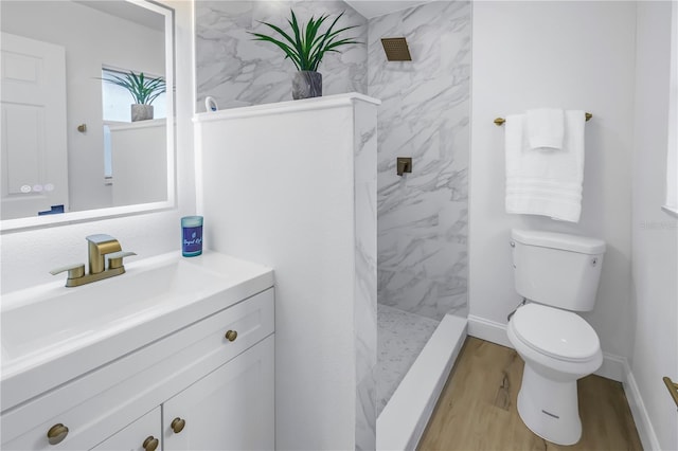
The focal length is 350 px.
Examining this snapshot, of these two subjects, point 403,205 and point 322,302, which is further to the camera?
point 403,205

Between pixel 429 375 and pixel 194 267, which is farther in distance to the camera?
pixel 429 375

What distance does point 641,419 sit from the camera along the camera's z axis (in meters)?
1.64

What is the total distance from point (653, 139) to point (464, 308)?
1493mm

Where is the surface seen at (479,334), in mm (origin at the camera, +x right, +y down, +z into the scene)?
(1007, 779, 2514)

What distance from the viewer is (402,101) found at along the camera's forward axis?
2.67m

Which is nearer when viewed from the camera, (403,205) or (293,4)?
(293,4)

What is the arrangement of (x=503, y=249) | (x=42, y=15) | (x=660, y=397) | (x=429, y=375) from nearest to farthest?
(x=42, y=15)
(x=660, y=397)
(x=429, y=375)
(x=503, y=249)

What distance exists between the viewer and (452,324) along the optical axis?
8.21ft

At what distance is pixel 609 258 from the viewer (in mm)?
2031

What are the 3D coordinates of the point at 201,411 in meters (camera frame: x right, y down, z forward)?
(-0.41, 0.56, 1.06)

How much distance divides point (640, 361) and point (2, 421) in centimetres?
244

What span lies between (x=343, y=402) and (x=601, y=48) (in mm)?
2290

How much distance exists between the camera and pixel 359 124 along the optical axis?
3.46ft

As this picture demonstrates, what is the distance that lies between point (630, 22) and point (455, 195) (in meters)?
1.31

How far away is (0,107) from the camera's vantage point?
3.28 ft

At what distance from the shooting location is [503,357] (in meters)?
2.29

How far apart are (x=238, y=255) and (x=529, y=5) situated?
7.45 feet

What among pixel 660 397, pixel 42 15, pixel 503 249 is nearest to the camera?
pixel 42 15

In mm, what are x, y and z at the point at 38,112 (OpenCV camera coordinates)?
(-925, -347, 1079)

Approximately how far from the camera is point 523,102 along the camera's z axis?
86.8 inches

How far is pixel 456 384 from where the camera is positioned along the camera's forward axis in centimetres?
203

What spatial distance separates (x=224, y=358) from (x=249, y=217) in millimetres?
513
